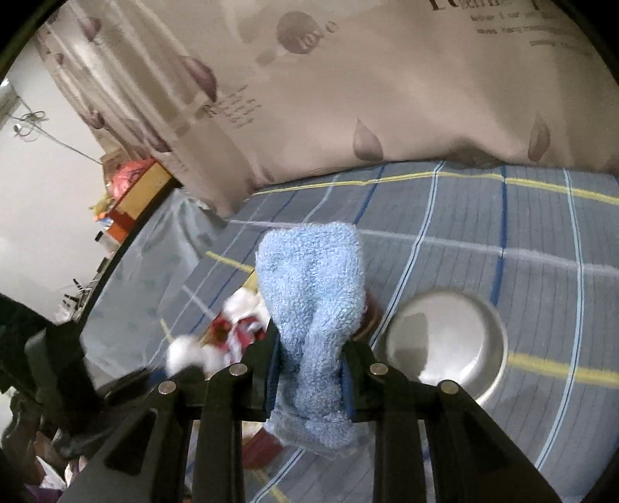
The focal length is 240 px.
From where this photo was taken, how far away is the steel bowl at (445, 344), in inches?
approx. 5.7 in
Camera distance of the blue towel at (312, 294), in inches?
approx. 3.9 in
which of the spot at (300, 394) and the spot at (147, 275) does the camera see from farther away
the spot at (147, 275)
